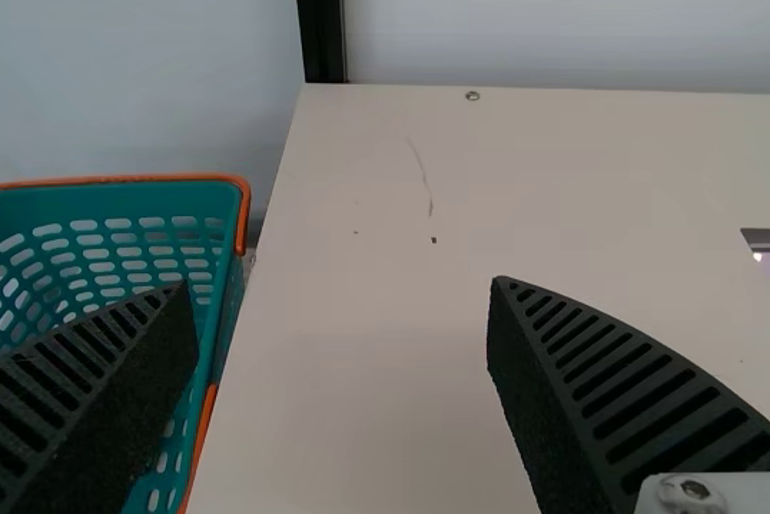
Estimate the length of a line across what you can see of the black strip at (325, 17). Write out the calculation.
Real span ~ 3.9 cm
Opposite edges: (300, 19), (341, 16)
Span in the image = sqrt((341 - 300)**2 + (19 - 16)**2) = 41 px
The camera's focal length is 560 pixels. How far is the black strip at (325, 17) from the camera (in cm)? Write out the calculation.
Distance = focal length * real span / span in the image = 560 * 3.9 / 41 = 53.3 cm
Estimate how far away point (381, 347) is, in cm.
34.5
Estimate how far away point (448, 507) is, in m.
0.282
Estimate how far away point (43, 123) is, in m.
0.666
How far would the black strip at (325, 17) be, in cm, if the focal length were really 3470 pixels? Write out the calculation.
Distance = focal length * real span / span in the image = 3470 * 3.9 / 41 = 330.1 cm
